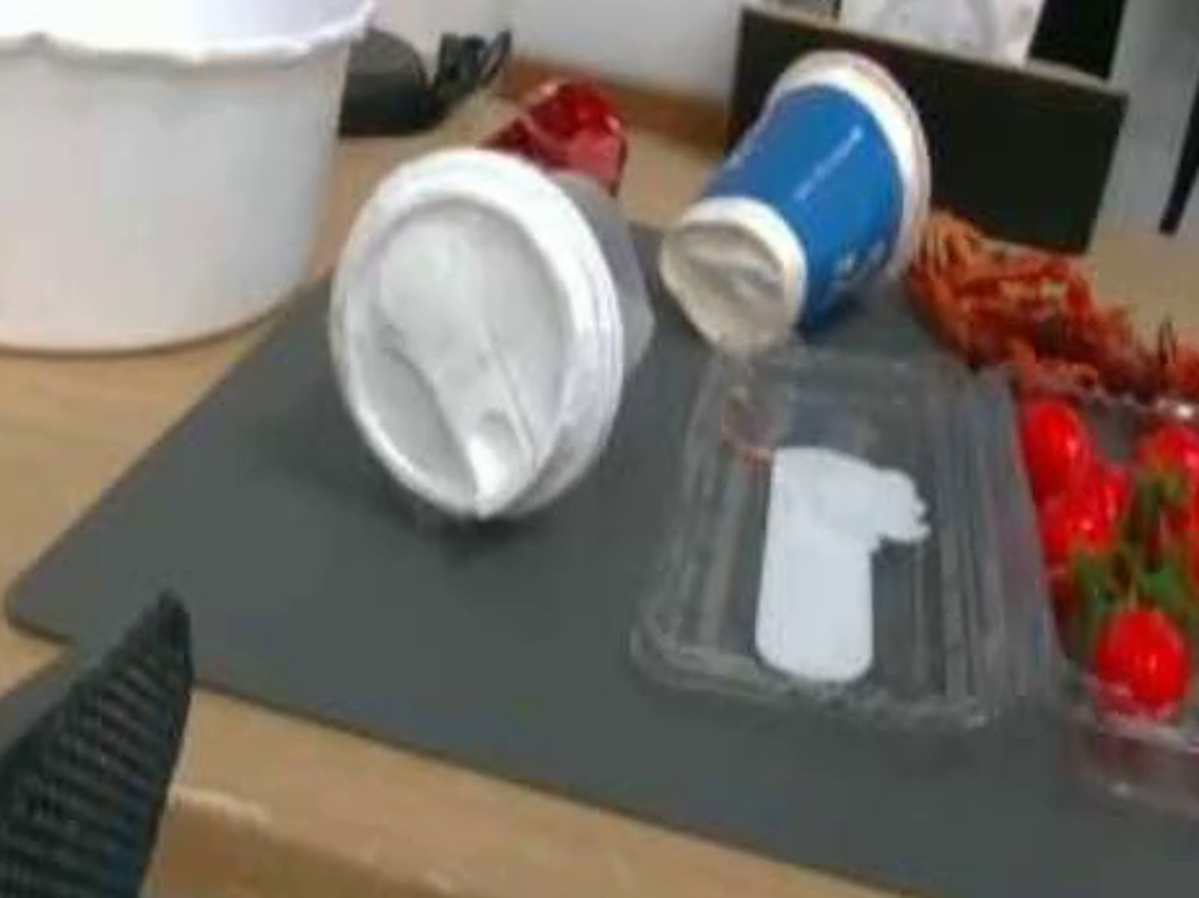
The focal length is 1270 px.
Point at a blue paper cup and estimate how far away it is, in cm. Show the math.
Pixel: (811, 211)
Edges: (731, 158), (890, 274)
Size in the image = sqrt((890 - 731)^2 + (274 - 158)^2) = 197 px
Real size: about 9.0 cm
Depth = focal length * real size / size in the image = 1270 * 9.0 / 197 = 58.0 cm
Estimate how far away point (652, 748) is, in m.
0.33
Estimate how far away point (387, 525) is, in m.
0.40
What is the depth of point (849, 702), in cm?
34.0
